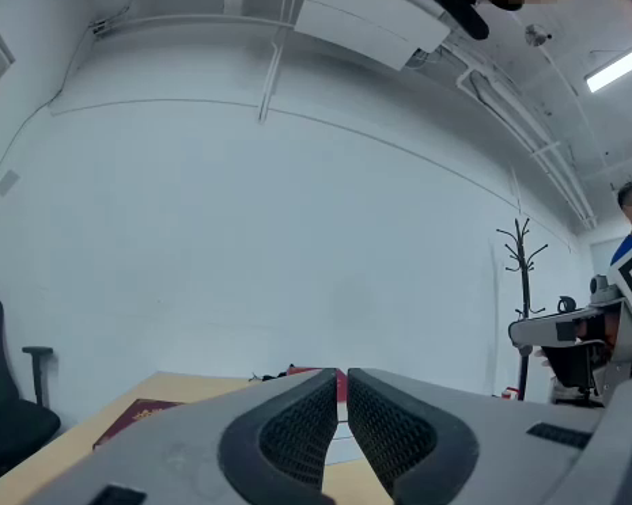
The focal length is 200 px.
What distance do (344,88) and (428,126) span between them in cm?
74.6

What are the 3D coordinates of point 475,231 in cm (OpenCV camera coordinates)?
(117.7, -17.9, 127.7)

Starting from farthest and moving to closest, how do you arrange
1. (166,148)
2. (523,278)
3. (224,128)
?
(523,278), (224,128), (166,148)

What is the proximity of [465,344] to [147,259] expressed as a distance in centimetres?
177.2

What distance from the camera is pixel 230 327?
76.0 centimetres

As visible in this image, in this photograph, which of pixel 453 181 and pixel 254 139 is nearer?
pixel 254 139

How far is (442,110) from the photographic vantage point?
1.57 meters

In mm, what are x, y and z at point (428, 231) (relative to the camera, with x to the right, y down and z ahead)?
(678, -137, 1134)

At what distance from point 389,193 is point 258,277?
836 millimetres

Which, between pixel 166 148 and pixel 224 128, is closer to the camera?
pixel 166 148

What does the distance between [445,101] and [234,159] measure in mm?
2181

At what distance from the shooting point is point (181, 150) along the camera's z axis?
869 mm

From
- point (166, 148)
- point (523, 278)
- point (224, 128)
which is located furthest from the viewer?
point (523, 278)

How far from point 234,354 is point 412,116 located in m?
1.96

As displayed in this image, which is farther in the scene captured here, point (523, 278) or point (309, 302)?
point (523, 278)

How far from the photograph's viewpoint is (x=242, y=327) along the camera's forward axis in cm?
77.2

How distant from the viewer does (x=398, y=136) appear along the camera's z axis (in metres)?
1.26

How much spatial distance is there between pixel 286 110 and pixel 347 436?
4.646 ft

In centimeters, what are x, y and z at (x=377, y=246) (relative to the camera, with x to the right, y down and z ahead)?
(30.9, -3.3, 101.0)

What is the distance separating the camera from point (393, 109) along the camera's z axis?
4.377 ft

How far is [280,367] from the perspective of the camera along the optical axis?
77.0 centimetres

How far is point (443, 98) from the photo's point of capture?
166.5 centimetres

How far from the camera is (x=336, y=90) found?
1.22 meters
